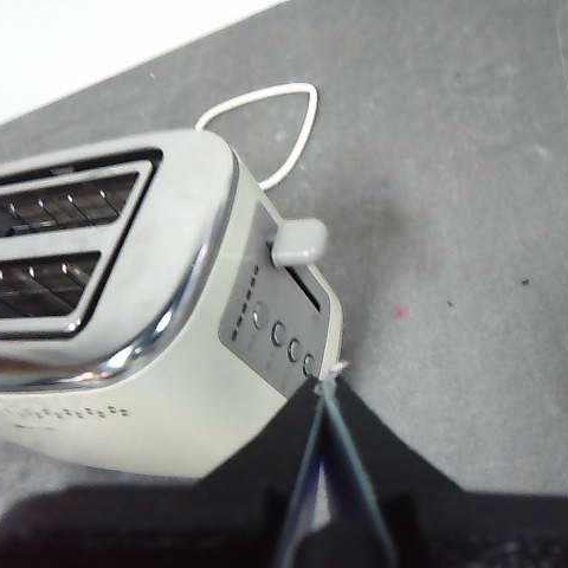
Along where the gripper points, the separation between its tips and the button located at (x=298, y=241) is 15.7cm.
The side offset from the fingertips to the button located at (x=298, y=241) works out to 1.8cm left.
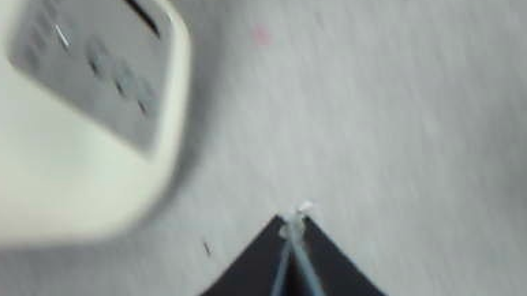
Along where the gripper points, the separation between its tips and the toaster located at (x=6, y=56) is 9.6cm.
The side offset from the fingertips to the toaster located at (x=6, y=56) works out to 10.4cm left.
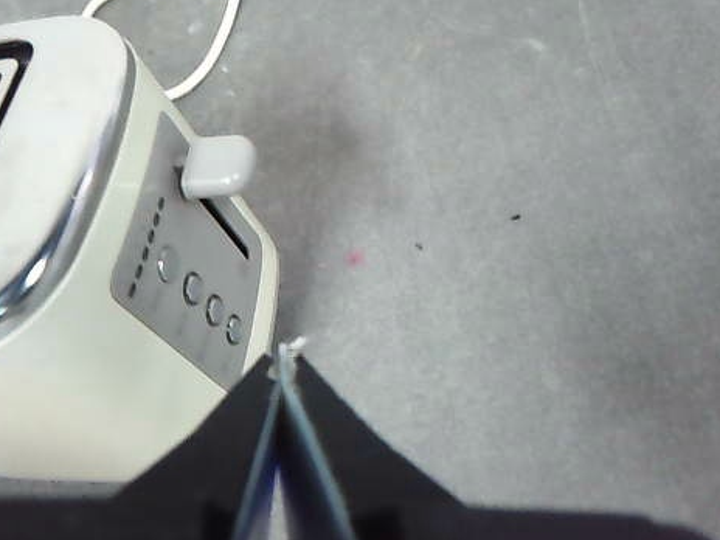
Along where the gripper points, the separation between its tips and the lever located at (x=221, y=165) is 15.6cm.
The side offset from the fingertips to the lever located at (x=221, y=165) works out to 2.9cm left.
